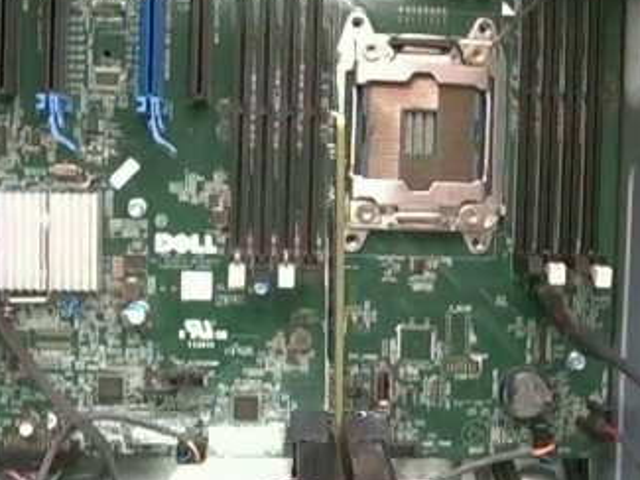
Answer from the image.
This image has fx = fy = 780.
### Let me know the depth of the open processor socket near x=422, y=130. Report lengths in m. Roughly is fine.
0.34

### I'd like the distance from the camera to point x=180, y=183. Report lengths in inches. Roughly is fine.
13

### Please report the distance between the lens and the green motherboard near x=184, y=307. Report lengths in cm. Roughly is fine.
34

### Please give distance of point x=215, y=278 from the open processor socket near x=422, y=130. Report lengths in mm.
111

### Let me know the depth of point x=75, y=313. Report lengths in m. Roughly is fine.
0.33

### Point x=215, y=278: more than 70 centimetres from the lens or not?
Nope.

